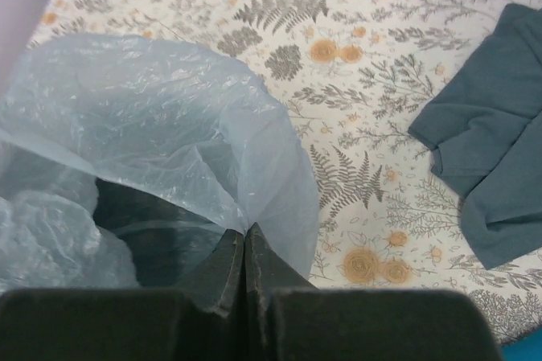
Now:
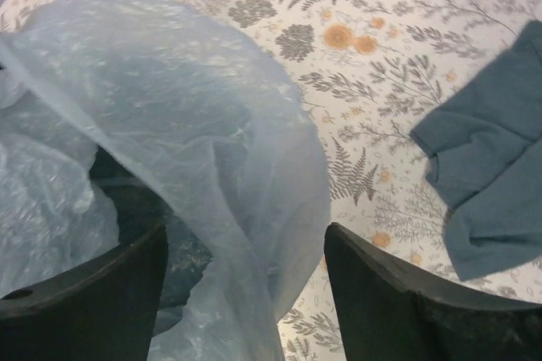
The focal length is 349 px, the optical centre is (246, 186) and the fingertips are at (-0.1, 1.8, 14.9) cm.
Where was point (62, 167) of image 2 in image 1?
[66, 212]
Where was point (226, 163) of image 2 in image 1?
[217, 162]
